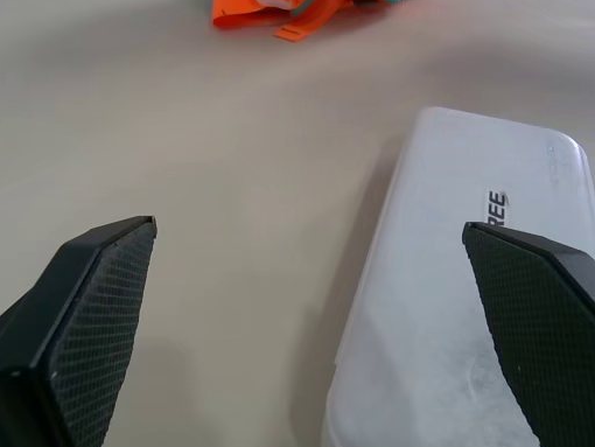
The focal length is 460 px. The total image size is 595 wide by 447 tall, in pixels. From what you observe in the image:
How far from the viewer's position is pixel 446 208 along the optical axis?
18.2cm

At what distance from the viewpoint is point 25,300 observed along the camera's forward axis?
64 mm

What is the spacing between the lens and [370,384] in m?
0.13

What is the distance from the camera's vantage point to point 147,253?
0.314 ft

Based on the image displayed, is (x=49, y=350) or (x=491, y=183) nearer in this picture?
(x=49, y=350)

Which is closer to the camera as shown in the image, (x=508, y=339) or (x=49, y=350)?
(x=49, y=350)

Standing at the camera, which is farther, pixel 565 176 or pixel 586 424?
pixel 565 176

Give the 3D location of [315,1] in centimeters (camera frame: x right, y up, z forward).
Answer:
(1.5, 17.9, 36.3)

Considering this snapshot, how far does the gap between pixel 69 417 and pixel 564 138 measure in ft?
0.77

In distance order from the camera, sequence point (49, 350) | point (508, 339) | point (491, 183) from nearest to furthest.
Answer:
point (49, 350), point (508, 339), point (491, 183)

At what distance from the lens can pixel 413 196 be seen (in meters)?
0.19

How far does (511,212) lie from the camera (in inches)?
7.19

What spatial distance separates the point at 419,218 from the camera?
177 millimetres

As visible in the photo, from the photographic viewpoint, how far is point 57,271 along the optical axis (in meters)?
0.07

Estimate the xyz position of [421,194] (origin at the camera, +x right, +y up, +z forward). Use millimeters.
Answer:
(50, 12, 187)

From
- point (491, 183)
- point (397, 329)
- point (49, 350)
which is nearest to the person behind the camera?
point (49, 350)

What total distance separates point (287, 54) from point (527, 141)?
7.88 inches

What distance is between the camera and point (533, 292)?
7.8cm

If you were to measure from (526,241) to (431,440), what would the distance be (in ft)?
0.21

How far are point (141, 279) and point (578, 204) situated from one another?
0.18m

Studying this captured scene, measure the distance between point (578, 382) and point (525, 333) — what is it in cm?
1.3

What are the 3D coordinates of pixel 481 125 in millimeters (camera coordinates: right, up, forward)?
(90, 48, 226)
